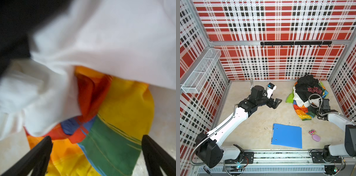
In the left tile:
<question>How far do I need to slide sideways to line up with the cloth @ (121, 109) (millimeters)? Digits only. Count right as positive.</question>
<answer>+28</answer>
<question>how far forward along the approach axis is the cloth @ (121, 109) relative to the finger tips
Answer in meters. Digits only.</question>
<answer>0.026</answer>
